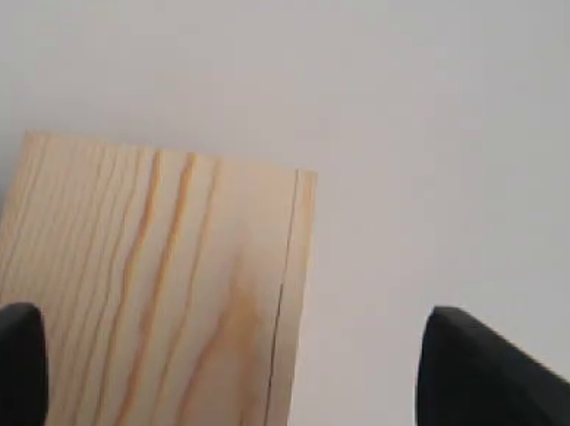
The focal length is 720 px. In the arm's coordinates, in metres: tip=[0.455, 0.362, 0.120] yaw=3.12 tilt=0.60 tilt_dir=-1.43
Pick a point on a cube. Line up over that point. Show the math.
Cube: pixel (153, 308)
Going straight down, the gripper lands at: (244, 390)
Offset right in the image ≈ -0.020 m
Offset up in the image ≈ 0.018 m
Image right, in the arm's axes = (cos(yaw), sin(yaw)) = (cos(3.12), sin(3.12)) = (-1.000, 0.022)
Image up, in the arm's axes = (-sin(yaw), cos(yaw)) = (-0.022, -1.000)
Move = offset right · image right + offset up · image up = -0.020 · (-1.000, 0.022) + 0.018 · (-0.022, -1.000) = (0.020, -0.018) m
Target = tip + move = (0.455, 0.362) + (0.020, -0.018) = (0.475, 0.344) m
Length of the move = √(0.020² + (-0.018)²) = 0.027 m
Lined up before the move (within 0.02 m)? 0.027 ≥ 0.02, so no
